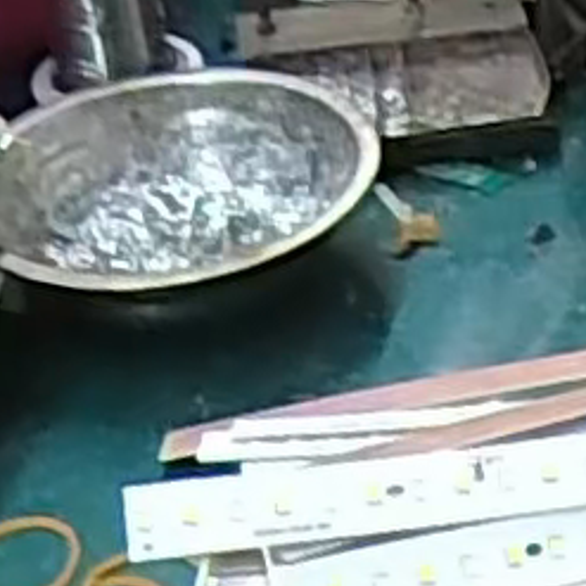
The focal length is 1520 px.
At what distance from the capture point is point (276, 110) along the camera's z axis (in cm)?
52.7

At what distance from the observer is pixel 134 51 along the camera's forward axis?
24.08 inches

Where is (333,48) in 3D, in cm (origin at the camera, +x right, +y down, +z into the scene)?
(1.6, -9.4, 59.1)

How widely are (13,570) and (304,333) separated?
0.12 m

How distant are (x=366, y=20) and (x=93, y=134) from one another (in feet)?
0.43

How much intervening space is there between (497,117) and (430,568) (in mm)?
253

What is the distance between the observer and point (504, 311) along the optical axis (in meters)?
0.46

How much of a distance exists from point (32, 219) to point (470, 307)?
5.87 inches

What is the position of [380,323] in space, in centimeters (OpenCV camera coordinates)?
(2.7, 0.9, 46.7)

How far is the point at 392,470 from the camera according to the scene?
33.9cm

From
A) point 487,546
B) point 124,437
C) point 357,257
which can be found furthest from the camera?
point 357,257

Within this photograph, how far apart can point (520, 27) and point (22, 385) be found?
0.807ft

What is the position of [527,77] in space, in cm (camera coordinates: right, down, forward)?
(8.7, -8.0, 56.3)

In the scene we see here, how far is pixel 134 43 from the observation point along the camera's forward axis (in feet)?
2.00

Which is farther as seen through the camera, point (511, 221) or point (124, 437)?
point (511, 221)

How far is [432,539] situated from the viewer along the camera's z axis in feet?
1.09

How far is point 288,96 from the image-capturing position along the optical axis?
20.68 inches

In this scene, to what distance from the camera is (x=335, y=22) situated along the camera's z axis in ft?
2.01

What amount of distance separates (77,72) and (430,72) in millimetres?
139

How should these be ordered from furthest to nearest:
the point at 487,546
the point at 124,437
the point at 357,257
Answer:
1. the point at 357,257
2. the point at 124,437
3. the point at 487,546

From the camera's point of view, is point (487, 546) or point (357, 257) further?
point (357, 257)

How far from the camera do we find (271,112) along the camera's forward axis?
1.732 feet
